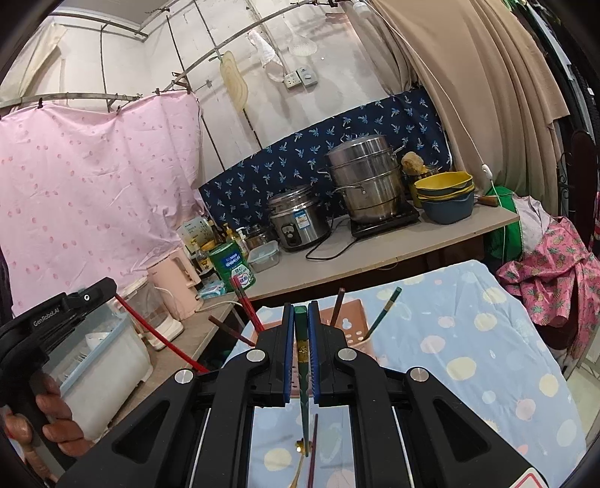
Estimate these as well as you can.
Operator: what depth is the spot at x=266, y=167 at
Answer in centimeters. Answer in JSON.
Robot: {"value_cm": 120.9}
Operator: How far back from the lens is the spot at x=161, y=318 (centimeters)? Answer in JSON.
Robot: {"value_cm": 68.5}
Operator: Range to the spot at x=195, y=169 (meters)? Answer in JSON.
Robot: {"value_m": 1.264}
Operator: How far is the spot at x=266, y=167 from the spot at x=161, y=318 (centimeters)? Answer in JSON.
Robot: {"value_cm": 92.2}
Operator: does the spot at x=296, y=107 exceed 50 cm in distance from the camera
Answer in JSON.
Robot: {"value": true}
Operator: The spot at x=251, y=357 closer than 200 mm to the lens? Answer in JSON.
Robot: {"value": true}
